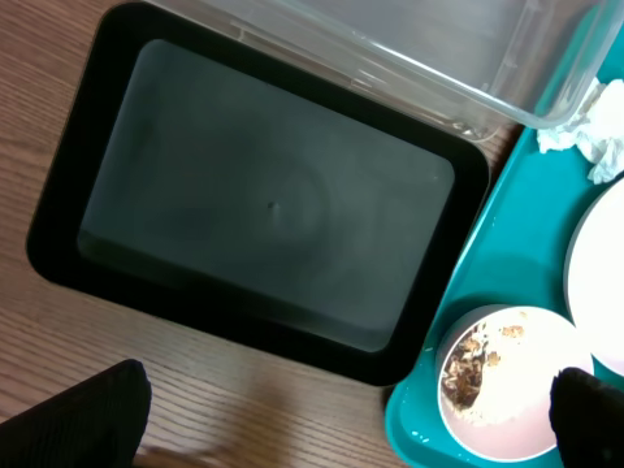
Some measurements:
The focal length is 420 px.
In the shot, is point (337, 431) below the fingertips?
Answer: Yes
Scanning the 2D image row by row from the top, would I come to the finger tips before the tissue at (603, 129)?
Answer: No
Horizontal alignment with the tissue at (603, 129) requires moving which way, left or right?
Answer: Right
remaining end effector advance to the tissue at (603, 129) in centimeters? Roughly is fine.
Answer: 25 cm
